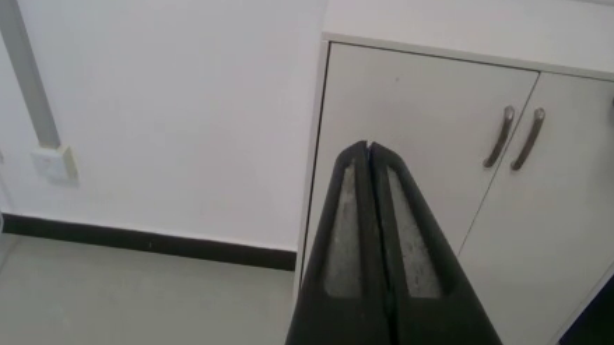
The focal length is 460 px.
Compared with the spot at pixel (294, 250), is the spot at pixel (17, 4) farther from the camera?
A) Yes
B) No
=> B)
please estimate depth for the spot at pixel (476, 257)
A) 668 mm
B) 389 mm
=> A)
distance from camera to the spot at pixel (351, 67)?
A) 306 mm
B) 122 mm
C) 485 mm
D) 193 mm
=> C)
Compare the spot at pixel (74, 133) with the spot at pixel (582, 264): which one is closer to the camera?
A) the spot at pixel (74, 133)
B) the spot at pixel (582, 264)
=> B)
How far off is the spot at pixel (511, 125) from whoever took this picture?
A) 794 mm
B) 515 mm
C) 334 mm
D) 217 mm
=> B)
